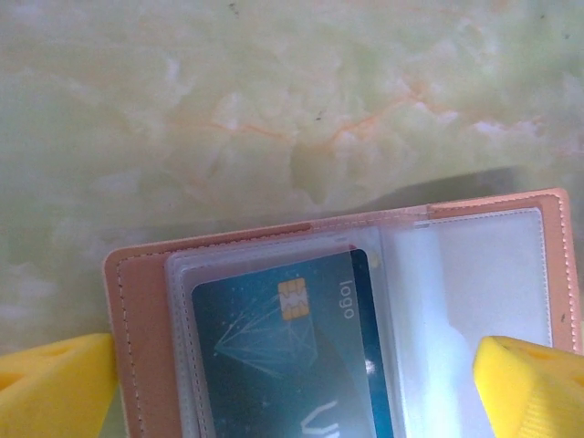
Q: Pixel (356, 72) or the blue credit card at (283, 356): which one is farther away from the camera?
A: Pixel (356, 72)
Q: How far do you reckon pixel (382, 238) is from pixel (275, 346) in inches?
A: Roughly 1.8 inches
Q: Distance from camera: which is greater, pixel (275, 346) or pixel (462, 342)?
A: Pixel (462, 342)
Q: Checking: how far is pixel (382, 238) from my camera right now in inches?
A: Roughly 4.5 inches
